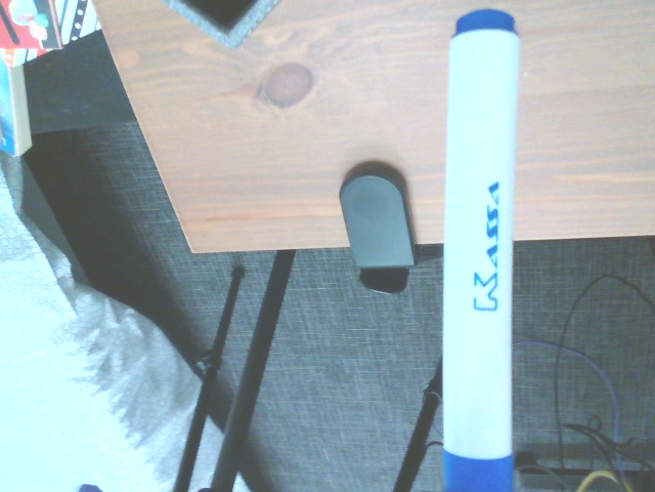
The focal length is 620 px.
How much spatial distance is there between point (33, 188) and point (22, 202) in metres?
0.040

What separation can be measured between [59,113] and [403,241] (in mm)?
538

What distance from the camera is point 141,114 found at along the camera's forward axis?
374mm

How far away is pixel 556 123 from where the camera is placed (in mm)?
314

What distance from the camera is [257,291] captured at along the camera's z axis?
4.976 feet

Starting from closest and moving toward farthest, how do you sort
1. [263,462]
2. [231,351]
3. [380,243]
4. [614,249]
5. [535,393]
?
[380,243] < [614,249] < [535,393] < [231,351] < [263,462]

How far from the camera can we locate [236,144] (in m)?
0.371

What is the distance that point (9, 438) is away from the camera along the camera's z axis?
1421mm

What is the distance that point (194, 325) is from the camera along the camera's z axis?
5.389 ft

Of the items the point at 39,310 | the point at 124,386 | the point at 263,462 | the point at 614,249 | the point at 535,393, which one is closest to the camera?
the point at 39,310

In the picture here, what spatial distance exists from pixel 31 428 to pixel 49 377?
225 millimetres

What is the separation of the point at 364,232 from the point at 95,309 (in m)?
0.980

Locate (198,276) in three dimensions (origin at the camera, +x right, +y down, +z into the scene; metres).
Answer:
(-0.321, 0.087, 1.524)

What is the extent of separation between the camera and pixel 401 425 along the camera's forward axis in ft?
5.843

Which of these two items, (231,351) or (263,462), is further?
(263,462)

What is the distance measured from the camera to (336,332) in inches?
62.57

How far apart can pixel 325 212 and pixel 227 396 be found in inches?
59.24

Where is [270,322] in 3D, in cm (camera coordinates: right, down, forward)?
(-7.1, 9.9, 75.5)

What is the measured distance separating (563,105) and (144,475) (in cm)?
136.1

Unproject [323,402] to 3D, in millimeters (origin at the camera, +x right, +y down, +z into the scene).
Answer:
(-14, 462, 1779)

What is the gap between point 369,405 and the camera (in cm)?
175.1

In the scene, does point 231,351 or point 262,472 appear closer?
point 231,351

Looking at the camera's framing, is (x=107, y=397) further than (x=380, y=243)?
Yes
